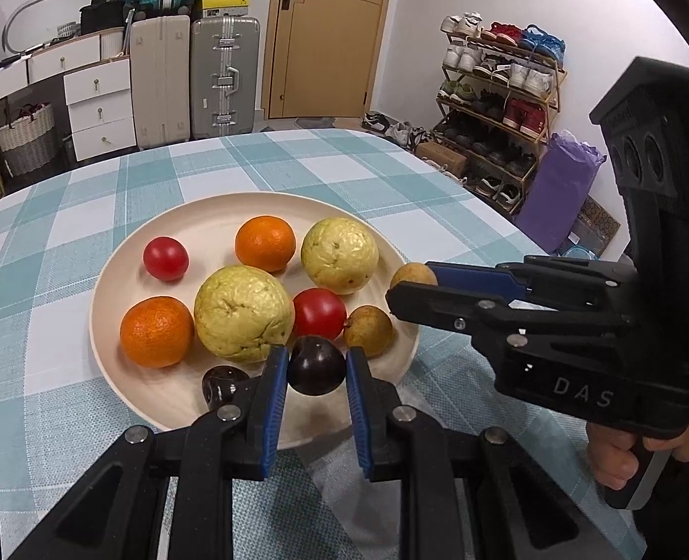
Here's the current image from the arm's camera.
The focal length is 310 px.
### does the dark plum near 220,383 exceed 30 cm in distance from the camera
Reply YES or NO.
NO

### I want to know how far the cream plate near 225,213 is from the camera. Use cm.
25.3

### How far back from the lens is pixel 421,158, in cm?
173.0

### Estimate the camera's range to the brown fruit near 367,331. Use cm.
16.9

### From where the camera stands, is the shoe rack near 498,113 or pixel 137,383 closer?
pixel 137,383

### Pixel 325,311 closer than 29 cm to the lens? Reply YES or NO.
YES

